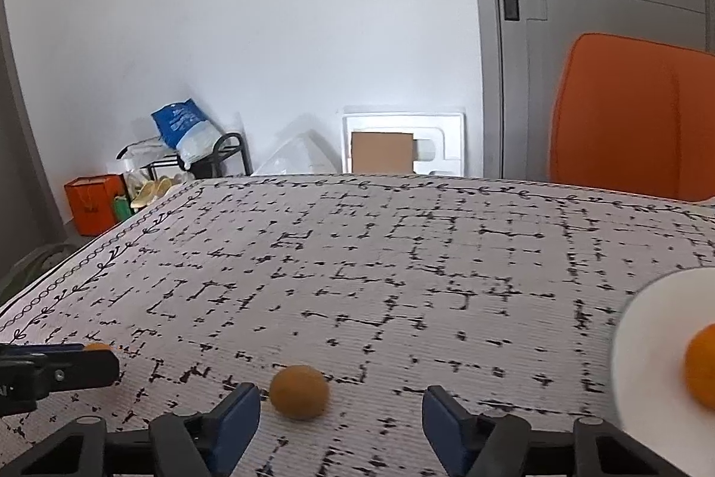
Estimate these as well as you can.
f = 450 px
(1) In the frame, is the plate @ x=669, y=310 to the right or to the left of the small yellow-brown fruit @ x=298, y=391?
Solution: right
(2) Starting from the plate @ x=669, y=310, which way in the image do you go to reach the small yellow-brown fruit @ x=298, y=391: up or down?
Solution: down
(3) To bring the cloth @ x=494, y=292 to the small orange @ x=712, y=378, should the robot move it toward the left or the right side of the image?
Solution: right
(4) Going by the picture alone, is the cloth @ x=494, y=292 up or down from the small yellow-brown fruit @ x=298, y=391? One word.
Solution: up
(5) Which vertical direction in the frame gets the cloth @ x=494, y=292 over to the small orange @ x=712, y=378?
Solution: down
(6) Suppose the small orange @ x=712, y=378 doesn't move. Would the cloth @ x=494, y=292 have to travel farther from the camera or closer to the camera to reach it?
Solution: closer
